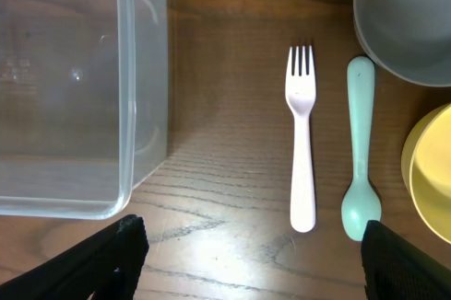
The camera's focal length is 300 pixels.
> Turn the image a quarter turn anticlockwise: which of the white fork at (301,82) or the pale green spoon at (360,207) is then nearer the right-hand edge?
The pale green spoon.
> If rows were numbered upward starting from the bottom edge, which of the pale green spoon at (360,207) or the white fork at (301,82) would be in a higher-numbered row?
The white fork.
